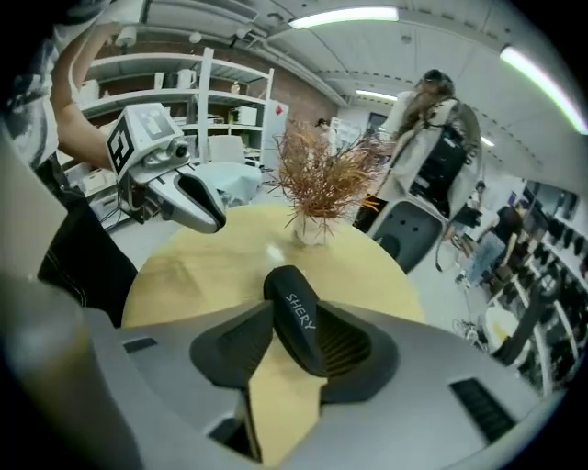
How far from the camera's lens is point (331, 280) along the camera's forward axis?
25.9cm

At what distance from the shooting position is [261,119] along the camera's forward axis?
5.837 feet

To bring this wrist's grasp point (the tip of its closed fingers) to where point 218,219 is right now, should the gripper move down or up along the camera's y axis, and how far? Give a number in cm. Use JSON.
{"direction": "up", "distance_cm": 7.0}

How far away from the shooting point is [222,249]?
0.278m

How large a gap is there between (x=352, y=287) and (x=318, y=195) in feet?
0.622

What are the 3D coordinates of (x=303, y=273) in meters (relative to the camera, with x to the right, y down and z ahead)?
(0.020, 0.082, 0.265)

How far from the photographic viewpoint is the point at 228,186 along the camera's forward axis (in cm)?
80.3

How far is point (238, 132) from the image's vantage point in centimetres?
177.1

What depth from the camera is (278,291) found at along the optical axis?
17.8 cm

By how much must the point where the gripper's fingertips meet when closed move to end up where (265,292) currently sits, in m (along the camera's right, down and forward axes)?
(-0.034, 0.038, 0.088)

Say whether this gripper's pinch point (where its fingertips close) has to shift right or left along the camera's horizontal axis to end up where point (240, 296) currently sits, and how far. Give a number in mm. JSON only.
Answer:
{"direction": "left", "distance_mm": 79}

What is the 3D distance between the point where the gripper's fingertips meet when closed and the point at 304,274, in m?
0.161

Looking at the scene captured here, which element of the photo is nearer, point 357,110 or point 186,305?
point 186,305

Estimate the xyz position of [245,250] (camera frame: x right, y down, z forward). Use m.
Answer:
(-0.102, 0.040, 0.287)

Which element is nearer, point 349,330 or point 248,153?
point 349,330

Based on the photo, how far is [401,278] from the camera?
0.283 metres

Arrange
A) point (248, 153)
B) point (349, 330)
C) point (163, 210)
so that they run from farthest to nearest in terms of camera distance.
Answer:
1. point (248, 153)
2. point (163, 210)
3. point (349, 330)

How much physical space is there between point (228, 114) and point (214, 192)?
7.584ft

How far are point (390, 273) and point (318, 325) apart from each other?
0.965 feet

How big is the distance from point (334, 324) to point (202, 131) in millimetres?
2078

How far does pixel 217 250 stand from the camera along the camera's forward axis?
0.273m

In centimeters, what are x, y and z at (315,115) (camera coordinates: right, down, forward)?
(62.6, -329.5, 325.7)

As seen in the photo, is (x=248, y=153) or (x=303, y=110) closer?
(x=248, y=153)

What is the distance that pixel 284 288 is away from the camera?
0.179m

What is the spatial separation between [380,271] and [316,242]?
17.2 centimetres

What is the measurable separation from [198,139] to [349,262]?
200.3cm

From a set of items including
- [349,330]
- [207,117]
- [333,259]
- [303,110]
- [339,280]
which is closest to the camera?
[349,330]
